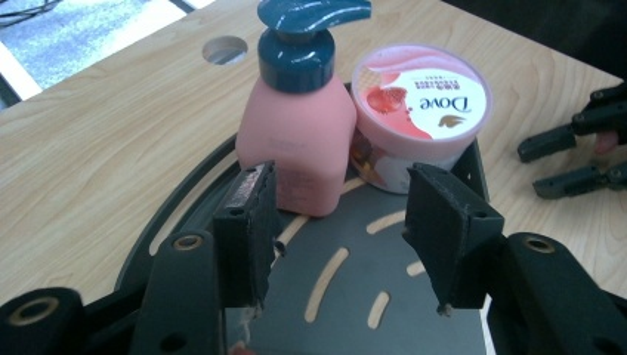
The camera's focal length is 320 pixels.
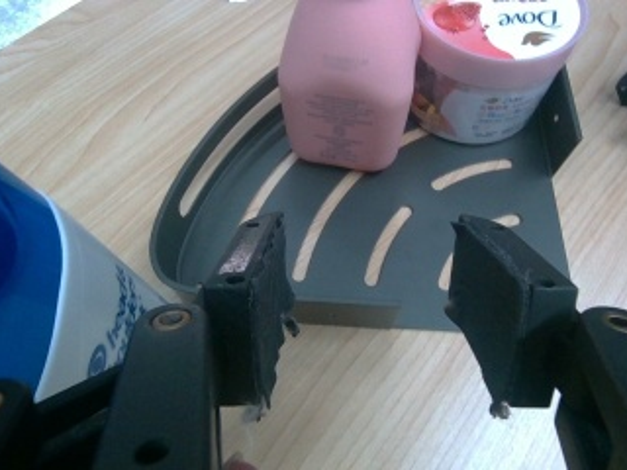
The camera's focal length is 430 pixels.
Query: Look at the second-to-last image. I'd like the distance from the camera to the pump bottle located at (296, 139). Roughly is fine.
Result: 17 cm
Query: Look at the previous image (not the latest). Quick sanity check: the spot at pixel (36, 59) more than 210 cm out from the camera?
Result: No
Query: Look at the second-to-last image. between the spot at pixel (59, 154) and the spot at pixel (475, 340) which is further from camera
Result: The spot at pixel (59, 154)
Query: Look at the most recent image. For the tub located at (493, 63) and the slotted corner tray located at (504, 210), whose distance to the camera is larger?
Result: The slotted corner tray
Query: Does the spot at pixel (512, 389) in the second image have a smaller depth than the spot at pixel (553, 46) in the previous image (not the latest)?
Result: Yes
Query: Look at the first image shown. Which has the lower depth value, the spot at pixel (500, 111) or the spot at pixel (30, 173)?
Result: The spot at pixel (30, 173)
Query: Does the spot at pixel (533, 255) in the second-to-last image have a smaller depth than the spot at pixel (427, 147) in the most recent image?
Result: Yes
